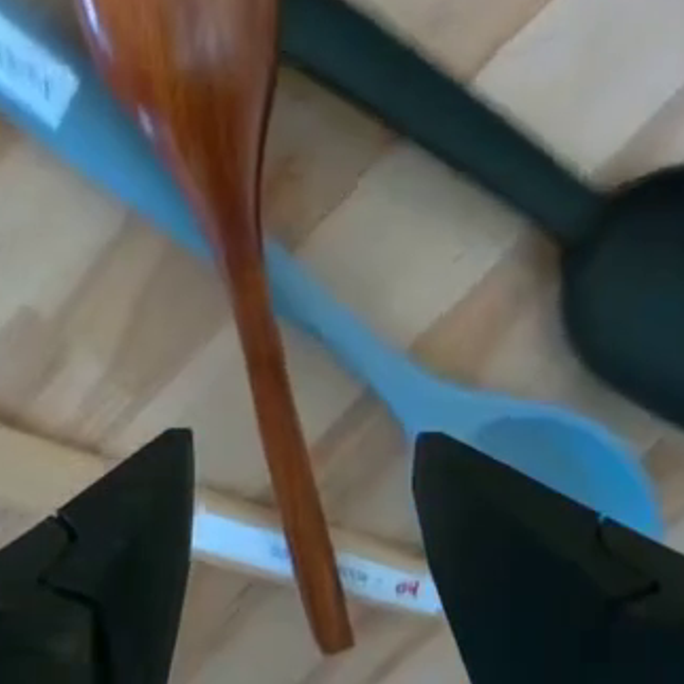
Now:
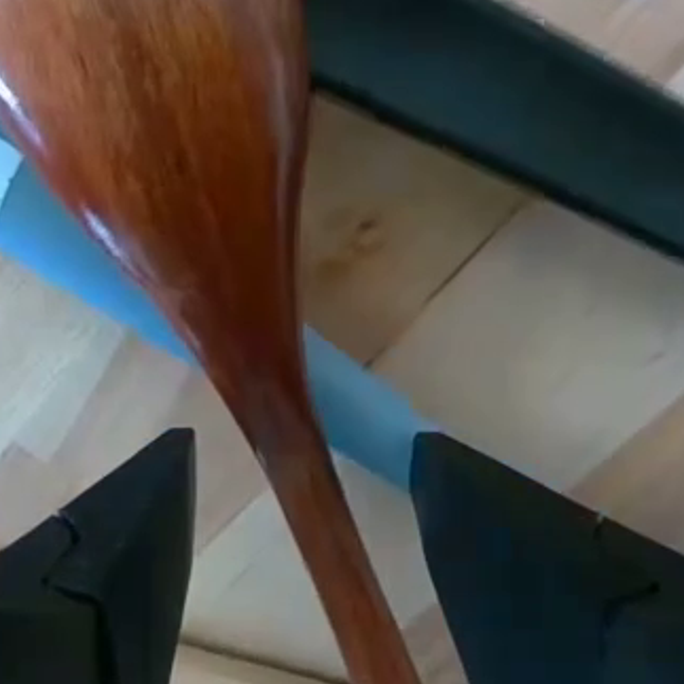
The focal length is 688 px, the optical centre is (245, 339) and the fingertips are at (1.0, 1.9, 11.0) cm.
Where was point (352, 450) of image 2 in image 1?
[286, 311]
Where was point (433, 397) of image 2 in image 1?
[332, 274]
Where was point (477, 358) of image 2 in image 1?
[357, 250]
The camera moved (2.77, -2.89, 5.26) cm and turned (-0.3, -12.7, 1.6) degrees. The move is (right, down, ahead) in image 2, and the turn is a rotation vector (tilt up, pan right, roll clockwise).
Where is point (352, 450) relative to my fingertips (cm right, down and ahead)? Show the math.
Same point in image 1: (286, 311)
Lens distortion: small
With the camera's turn undone = (286, 311) rotated by (0.3, 12.7, -1.6) degrees = (443, 303)
Parallax in y = 303 - 450 = -147 px
Pixels from centre = 303 - 339 = -36 px
Depth = (focal length * move down - pixels from centre * move ahead) / parallax = (688 * (-2.89) - (-36) * 5.26) / (-147) = (-1988.32 - (-189.36)) / (-147) = -1798.96 / (-147) = 12.2 cm
Right of the camera = (x - centre x) * depth / focal length = (352 - 245) * 12.2 / 688 = 1.9 cm
Down from the camera = (y - centre y) * depth / focal length = (450 - 339) * 12.2 / 688 = 2.0 cm
From the fingertips = (right, down, depth) - fingertips = (1.9, 2.0, 12.2) - (1.0, 1.9, 11.0) = (0.9, 0.1, 1.2) cm
Between the fingers? maybe
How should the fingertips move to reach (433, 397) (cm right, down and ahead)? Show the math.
Same point in image 1: (332, 274)
Lens distortion: small
With the camera's turn undone = (332, 274) rotated by (0.3, 12.7, -1.6) degrees = (492, 262)
Parallax in y = 262 - 397 = -135 px
Pixels from centre = 262 - 339 = -77 px
Depth = (focal length * move down - pixels from centre * move ahead) / parallax = (688 * (-2.89) - (-77) * 5.26) / (-135) = (-1988.32 - (-405.02)) / (-135) = -1583.3 / (-135) = 11.7 cm
Right of the camera = (x - centre x) * depth / focal length = (433 - 245) * 11.7 / 688 = 3.2 cm
Down from the camera = (y - centre y) * depth / focal length = (397 - 339) * 11.7 / 688 = 1.0 cm
From the fingertips = (right, down, depth) - fingertips = (3.2, 1.0, 11.7) - (1.0, 1.9, 11.0) = (2.2, -0.9, 0.7) cm
Between the fingers? maybe
